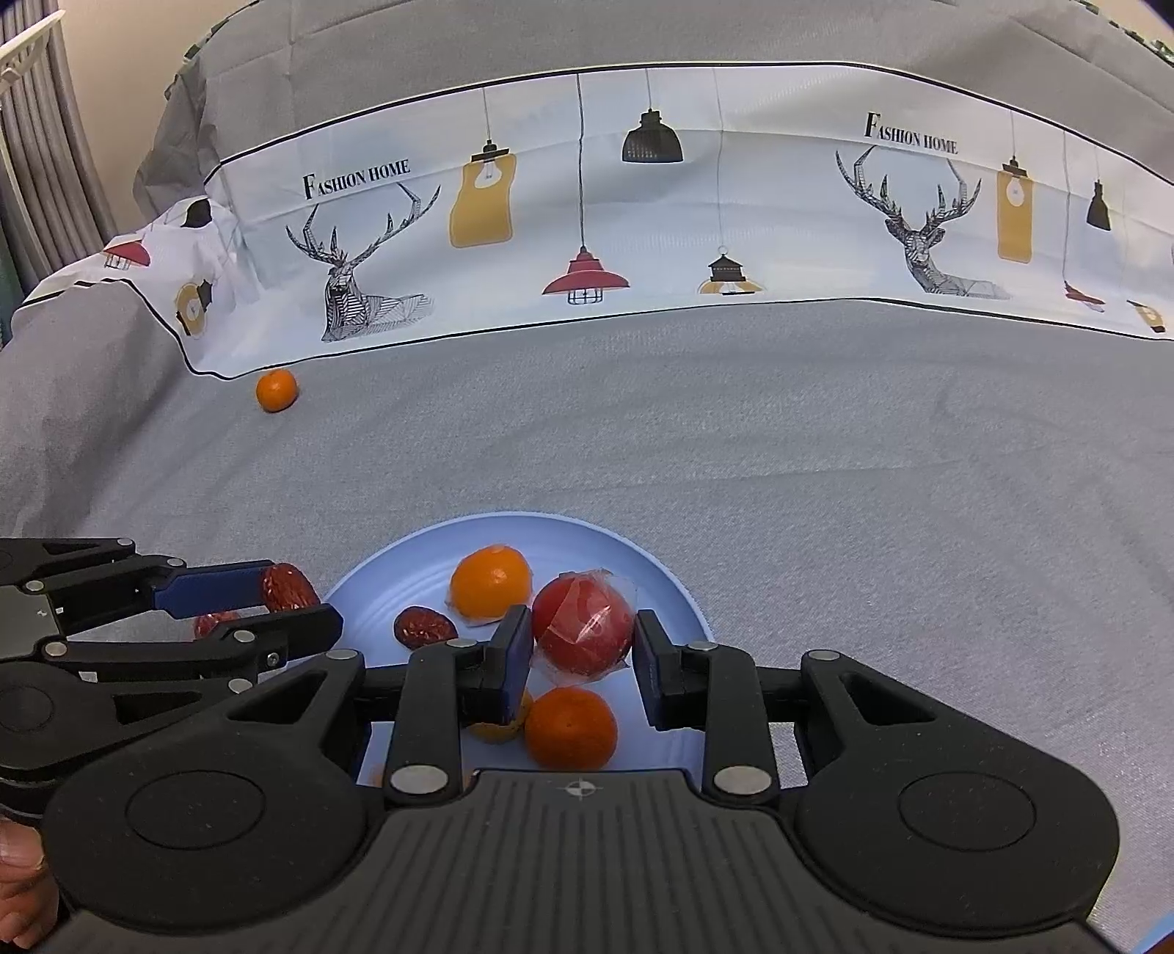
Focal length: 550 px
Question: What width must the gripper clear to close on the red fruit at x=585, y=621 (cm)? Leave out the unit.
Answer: 2.5

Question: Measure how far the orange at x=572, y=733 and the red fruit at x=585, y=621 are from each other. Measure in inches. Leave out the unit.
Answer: 3.3

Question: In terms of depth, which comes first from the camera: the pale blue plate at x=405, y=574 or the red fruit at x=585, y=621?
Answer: red fruit

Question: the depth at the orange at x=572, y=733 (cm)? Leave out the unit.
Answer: 19.4

